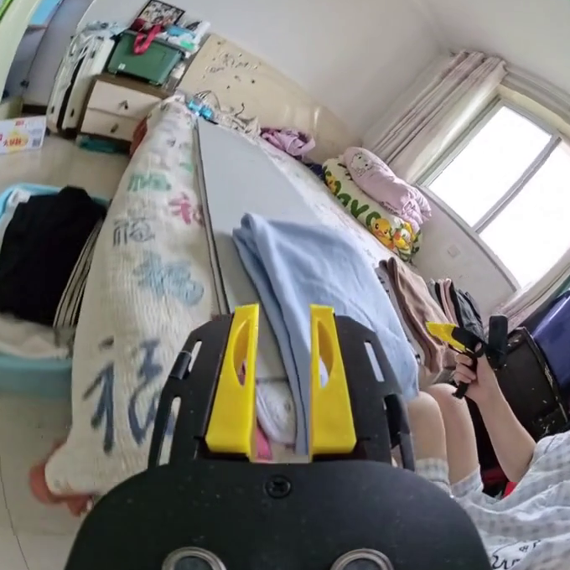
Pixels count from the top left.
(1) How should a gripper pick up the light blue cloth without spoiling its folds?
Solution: Pinch all layers together and lift slowly.
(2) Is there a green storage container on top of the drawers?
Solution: Yes, a green container is sitting on top of the drawers.
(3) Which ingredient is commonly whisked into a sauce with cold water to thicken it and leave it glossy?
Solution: Cornstarch.
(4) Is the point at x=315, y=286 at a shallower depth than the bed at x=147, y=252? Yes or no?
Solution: no
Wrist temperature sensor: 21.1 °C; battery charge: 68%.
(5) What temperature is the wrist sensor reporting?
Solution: The wrist sensor is reporting 21.1 °C.
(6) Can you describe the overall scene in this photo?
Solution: This is a bedroom where laundry seems to be getting sorted, with garments on the bed and more in a tub on the floor. A person sits to the right holding a yellow and black gripper, near a bright window with curtains. A small set of drawers and a white suitcase stand in the far corner.
